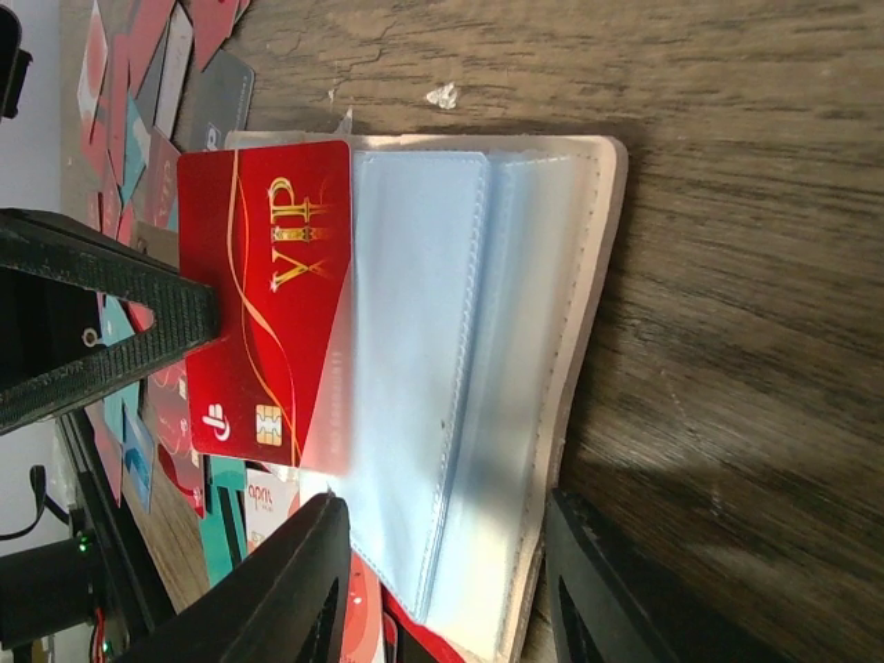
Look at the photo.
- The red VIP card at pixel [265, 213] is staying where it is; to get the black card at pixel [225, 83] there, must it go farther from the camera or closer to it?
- closer
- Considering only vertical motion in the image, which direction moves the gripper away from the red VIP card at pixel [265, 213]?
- down
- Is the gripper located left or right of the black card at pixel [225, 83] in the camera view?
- right
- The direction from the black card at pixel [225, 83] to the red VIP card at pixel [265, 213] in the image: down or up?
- down
